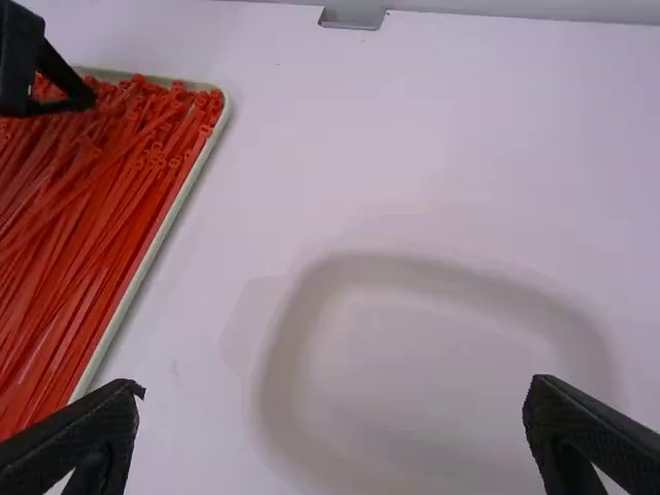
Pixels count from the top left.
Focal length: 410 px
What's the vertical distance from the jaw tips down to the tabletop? 6.5 inches
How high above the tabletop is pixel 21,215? 0.7 inches
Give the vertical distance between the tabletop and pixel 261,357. 1.5 inches
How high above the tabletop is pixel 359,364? 0.0 inches
